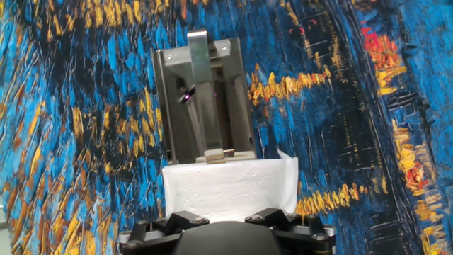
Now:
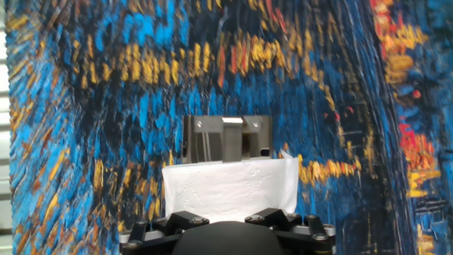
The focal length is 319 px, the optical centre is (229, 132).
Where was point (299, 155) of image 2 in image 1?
[271, 73]
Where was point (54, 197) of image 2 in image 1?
[37, 150]
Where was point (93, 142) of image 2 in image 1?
[67, 91]
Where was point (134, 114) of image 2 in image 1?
[103, 58]
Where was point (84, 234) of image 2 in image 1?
[72, 180]
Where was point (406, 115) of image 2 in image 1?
[366, 19]
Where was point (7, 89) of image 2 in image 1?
out of view
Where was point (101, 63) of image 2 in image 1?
[63, 14]
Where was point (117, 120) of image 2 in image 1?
[87, 67]
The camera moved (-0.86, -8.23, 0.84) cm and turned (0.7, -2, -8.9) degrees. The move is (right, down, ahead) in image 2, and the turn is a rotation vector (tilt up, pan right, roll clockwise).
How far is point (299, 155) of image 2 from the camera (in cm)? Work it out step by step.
In image 1: (271, 73)
Lens distortion: small
Without the rotation = (271, 73) rotated by (-0.7, 2, 8.9) degrees = (291, 85)
Disparity in y = 85 - 155 = -70 px
Pixels from centre = 85 - 132 = -47 px
Depth = (focal length * move down - pixels from centre * move ahead) / disparity = (319 * (-8.23) - (-47) * 0.84) / (-70) = (-2625.37 - (-39.48)) / (-70) = -2585.89 / (-70) = 36.9 cm
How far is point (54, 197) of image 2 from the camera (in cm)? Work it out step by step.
In image 1: (37, 150)
Lens distortion: small
Without the rotation = (37, 150) rotated by (-0.7, 2, 8.9) degrees = (51, 125)
Disparity in y = 125 - 197 = -72 px
Pixels from centre = 125 - 132 = -7 px
Depth = (focal length * move down - pixels from centre * move ahead) / disparity = (319 * (-8.23) - (-7) * 0.84) / (-72) = (-2625.37 - (-5.88)) / (-72) = -2619.49 / (-72) = 36.4 cm
